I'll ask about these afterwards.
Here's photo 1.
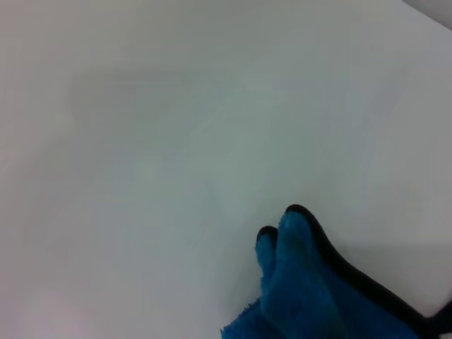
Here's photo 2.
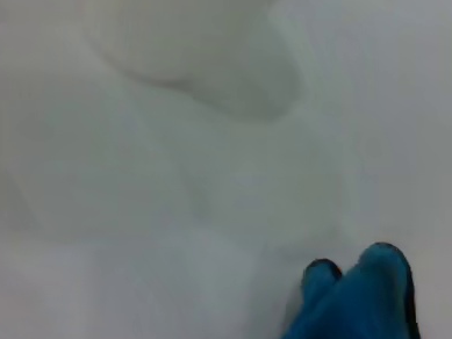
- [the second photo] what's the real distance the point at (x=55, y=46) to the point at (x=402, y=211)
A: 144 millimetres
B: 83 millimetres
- A
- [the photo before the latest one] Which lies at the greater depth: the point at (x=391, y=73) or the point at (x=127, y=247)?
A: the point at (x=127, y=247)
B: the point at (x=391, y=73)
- B
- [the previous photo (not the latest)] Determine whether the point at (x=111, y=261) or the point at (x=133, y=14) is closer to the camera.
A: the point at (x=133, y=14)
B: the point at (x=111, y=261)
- B
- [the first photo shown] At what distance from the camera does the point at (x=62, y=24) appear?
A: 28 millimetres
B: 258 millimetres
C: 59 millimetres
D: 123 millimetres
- B
